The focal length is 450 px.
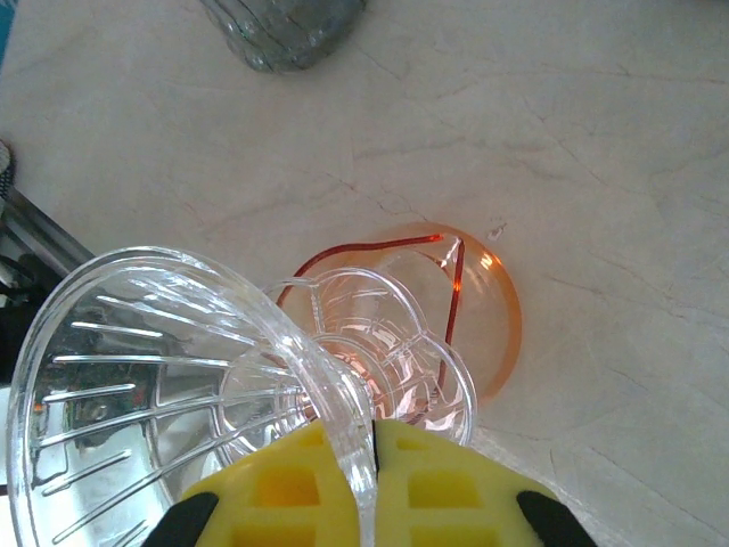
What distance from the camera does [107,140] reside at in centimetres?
37.3

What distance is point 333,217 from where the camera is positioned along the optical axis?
0.275 meters

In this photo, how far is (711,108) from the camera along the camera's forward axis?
19.0 centimetres

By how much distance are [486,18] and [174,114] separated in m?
0.231

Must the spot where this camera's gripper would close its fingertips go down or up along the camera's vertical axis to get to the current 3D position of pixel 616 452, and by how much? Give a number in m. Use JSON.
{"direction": "down", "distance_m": 0.048}

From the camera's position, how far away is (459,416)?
231 mm

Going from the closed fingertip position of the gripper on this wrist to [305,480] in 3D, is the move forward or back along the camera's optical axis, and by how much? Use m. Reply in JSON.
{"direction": "back", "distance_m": 0.023}

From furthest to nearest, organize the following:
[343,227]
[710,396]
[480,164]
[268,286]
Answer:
1. [268,286]
2. [343,227]
3. [480,164]
4. [710,396]

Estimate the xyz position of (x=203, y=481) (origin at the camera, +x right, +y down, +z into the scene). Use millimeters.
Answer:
(-23, 31, 67)

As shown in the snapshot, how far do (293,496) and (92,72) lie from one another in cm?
43.5

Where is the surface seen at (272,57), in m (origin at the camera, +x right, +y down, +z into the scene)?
(-0.050, -0.126, 0.259)

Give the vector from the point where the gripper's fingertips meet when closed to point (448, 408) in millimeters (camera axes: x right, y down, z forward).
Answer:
(45, 34, 140)

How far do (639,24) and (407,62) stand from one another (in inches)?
4.44

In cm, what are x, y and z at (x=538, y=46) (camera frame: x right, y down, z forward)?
(8.9, -11.4, 22.1)

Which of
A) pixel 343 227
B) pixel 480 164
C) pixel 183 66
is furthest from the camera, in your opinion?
pixel 183 66

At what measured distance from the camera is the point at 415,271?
0.820ft

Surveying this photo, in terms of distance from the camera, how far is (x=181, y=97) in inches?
13.12

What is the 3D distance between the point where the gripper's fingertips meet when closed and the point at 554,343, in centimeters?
15.7

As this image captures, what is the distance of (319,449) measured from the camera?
0.076 metres

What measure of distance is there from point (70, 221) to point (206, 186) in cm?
16.8

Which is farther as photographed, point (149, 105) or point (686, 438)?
point (149, 105)

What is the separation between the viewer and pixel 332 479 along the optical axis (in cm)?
6.7

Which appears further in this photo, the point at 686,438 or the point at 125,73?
the point at 125,73

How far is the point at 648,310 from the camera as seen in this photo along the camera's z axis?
0.659 feet

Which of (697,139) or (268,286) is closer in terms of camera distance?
(697,139)

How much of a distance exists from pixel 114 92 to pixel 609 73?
1.193ft

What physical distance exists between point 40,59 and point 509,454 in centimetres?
51.4
